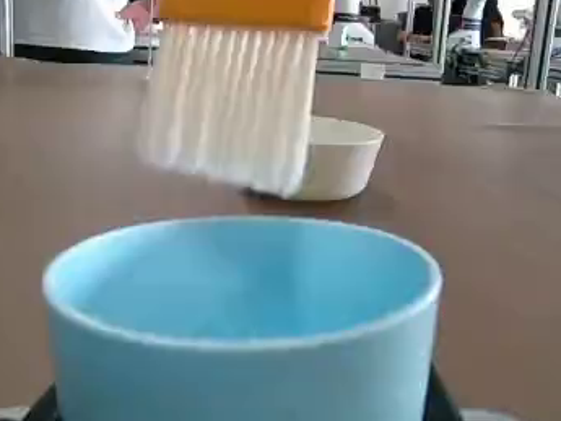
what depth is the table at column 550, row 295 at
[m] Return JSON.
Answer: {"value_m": 0.332}
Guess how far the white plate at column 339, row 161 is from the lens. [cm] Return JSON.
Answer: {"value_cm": 44.4}
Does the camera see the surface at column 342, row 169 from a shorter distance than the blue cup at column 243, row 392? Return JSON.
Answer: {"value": false}
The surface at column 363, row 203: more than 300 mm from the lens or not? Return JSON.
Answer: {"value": true}
